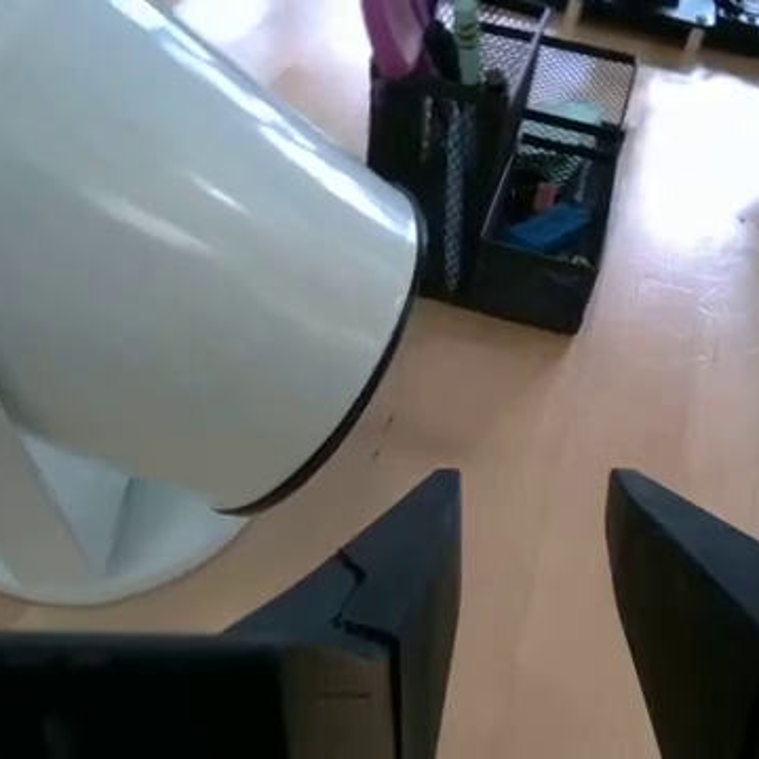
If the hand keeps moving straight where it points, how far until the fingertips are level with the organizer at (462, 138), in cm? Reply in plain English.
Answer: 18.6 cm forward.
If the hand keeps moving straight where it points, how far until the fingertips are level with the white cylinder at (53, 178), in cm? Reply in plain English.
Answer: 3.2 cm forward.
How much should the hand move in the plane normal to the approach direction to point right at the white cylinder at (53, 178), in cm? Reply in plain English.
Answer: It's 8.5 cm to the left and 4.9 cm up in the gripper's frame.
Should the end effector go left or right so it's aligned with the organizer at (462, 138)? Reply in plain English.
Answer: That's left.
